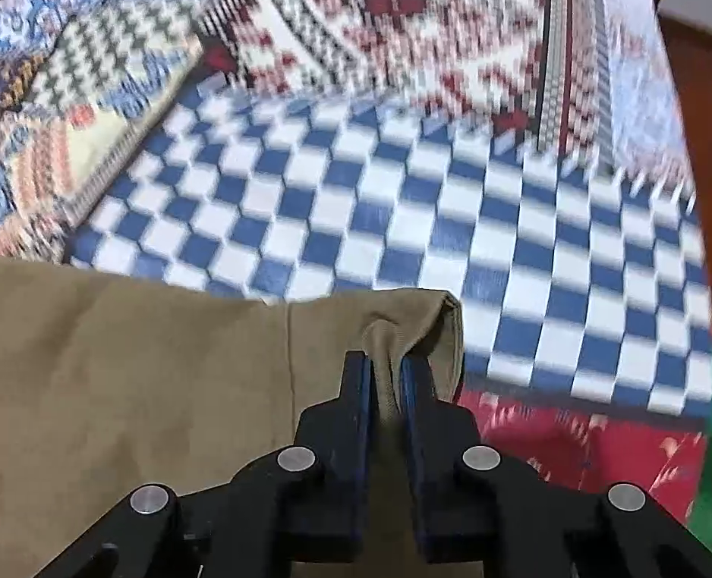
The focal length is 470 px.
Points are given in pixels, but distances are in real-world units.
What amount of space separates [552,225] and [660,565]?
0.140m

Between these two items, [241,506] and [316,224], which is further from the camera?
[316,224]

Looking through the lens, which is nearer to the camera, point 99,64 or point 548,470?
point 548,470

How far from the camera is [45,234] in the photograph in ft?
0.563

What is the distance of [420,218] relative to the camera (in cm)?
17.8

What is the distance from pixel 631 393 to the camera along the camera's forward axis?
14.7cm

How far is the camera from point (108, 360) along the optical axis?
15.2cm

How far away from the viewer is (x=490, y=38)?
0.721ft

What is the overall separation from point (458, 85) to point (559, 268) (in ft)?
0.337

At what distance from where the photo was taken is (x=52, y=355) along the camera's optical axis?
15.2cm

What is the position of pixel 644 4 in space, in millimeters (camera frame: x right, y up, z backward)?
(204, 200, -241)

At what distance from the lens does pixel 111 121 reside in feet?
0.621

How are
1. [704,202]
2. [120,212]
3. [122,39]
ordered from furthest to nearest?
[704,202] > [122,39] > [120,212]

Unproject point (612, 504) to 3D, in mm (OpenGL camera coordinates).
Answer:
(41, -37, -63)

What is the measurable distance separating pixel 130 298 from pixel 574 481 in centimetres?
17.2

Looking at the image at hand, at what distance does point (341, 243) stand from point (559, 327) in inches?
3.41

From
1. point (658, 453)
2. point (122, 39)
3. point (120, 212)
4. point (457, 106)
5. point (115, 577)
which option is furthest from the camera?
point (122, 39)

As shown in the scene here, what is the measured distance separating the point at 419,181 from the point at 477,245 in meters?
0.035

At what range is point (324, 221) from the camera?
0.181 metres

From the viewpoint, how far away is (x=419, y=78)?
0.208 m

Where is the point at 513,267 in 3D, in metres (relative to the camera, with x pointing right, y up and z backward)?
(0.058, 0.008, -0.167)

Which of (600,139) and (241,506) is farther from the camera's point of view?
(600,139)

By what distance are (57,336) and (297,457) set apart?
0.127m
